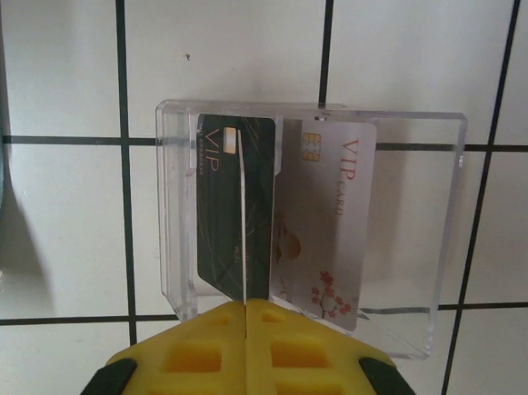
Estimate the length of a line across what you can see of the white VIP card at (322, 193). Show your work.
Actual span ≈ 8.4 cm
Edges: (311, 312), (329, 122)
Apparent span = sqrt((329 - 311)^2 + (312 - 122)^2) = 191 px
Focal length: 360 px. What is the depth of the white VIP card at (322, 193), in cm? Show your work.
Depth = focal length * actual span / apparent span = 360 * 8.4 / 191 = 15.8 cm
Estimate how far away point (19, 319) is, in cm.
19.5
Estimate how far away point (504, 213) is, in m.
0.211
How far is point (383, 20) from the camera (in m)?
0.179
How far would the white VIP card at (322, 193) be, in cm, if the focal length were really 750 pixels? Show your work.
Depth = focal length * actual span / apparent span = 750 * 8.4 / 191 = 33.0 cm
